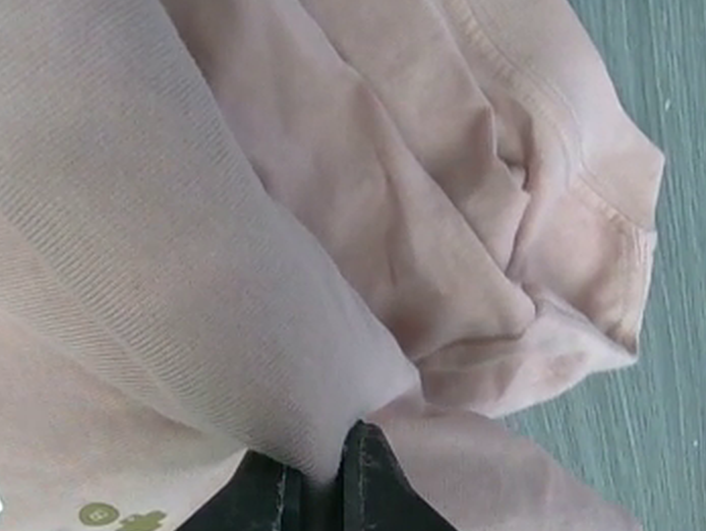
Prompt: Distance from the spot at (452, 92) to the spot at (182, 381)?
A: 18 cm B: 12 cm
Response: B

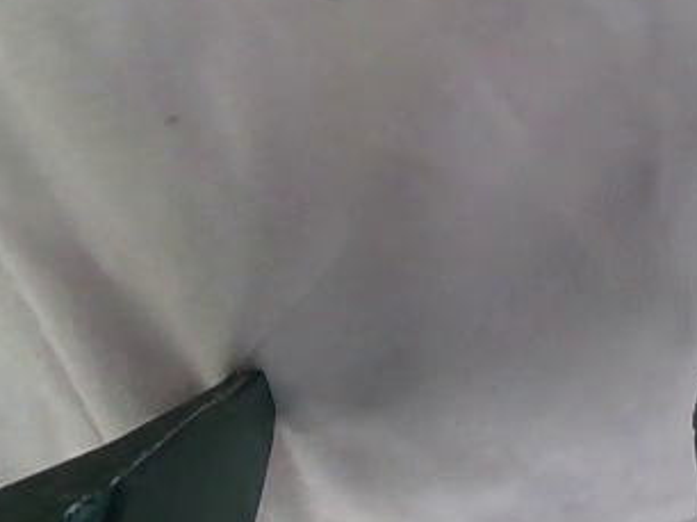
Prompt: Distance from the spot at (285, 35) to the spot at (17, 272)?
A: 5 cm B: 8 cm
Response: A

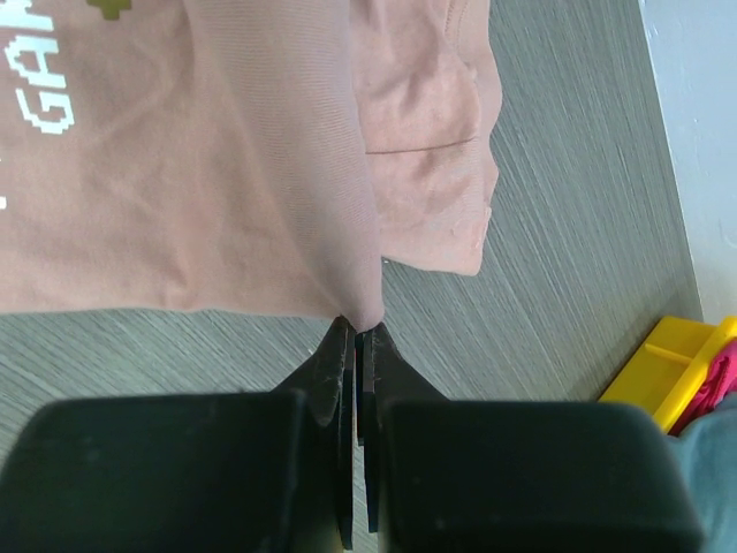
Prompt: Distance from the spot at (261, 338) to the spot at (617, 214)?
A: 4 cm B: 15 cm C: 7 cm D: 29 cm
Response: D

